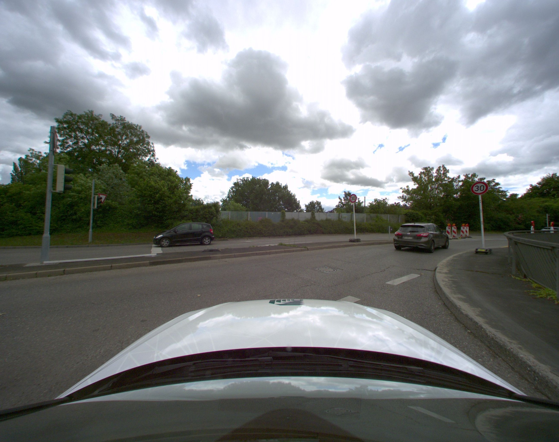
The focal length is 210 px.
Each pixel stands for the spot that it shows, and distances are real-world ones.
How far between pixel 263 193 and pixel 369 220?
2181 cm

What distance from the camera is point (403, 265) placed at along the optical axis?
7.38 metres

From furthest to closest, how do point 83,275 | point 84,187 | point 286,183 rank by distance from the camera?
1. point 286,183
2. point 84,187
3. point 83,275

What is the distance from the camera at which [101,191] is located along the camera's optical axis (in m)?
16.7

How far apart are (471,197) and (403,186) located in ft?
30.1

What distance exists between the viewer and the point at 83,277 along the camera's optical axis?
570 cm

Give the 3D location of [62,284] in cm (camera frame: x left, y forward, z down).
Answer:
(533, 504, 155)

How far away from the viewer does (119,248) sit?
536 inches

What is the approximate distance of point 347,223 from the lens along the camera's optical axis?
85.1ft

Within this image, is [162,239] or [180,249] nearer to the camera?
[180,249]

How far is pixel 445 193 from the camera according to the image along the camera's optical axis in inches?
1263

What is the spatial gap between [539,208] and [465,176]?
11004mm

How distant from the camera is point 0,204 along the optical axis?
14.6 metres

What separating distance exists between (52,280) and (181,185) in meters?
15.2

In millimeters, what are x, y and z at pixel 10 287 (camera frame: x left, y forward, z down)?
(6281, 4804, 1540)

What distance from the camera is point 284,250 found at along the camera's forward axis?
1015 cm

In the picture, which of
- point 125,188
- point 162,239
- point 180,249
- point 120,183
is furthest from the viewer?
point 125,188

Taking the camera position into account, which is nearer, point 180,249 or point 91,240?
point 180,249

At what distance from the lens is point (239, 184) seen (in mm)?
60182

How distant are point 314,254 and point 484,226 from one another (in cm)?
3824

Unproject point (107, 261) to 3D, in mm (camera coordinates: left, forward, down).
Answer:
(5983, 7120, 1417)

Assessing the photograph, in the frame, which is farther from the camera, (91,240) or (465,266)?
(91,240)

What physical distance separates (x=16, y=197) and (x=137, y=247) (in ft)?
34.7
